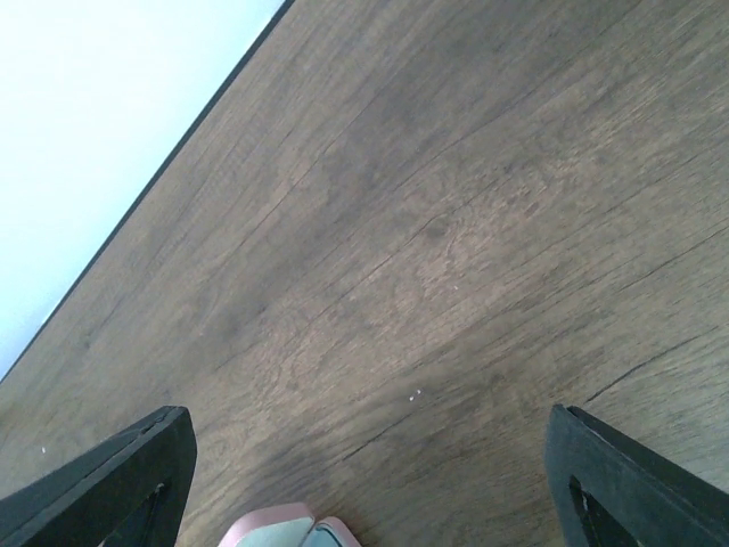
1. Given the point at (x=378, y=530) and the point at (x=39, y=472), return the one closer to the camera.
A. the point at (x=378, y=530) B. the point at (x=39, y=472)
A
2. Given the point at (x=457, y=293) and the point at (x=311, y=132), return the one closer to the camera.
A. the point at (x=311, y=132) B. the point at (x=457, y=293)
B
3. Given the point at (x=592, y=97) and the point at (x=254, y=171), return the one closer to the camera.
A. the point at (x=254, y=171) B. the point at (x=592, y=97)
B
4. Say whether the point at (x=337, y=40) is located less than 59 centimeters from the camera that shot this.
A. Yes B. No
A
